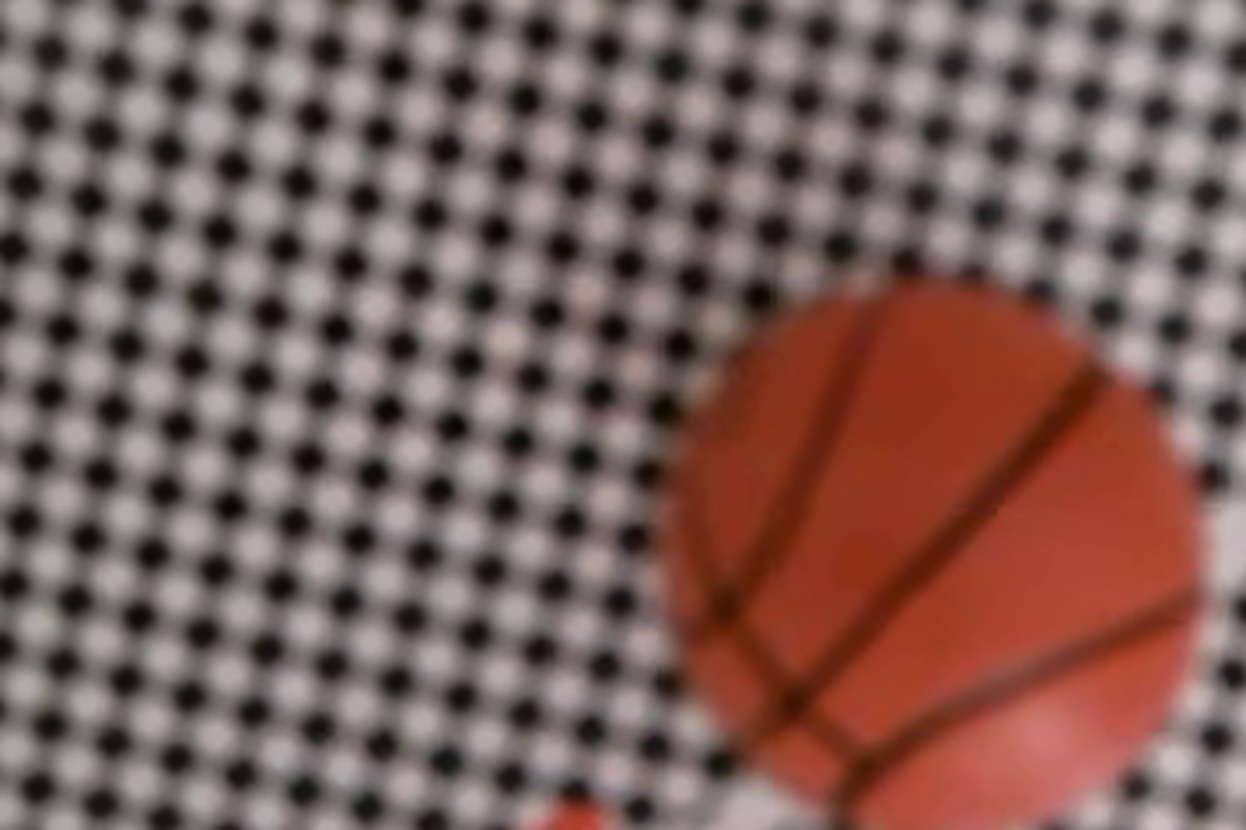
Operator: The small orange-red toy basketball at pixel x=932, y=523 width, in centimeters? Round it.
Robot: ~6 centimeters
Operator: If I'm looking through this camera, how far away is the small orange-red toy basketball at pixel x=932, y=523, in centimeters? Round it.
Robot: ~12 centimeters
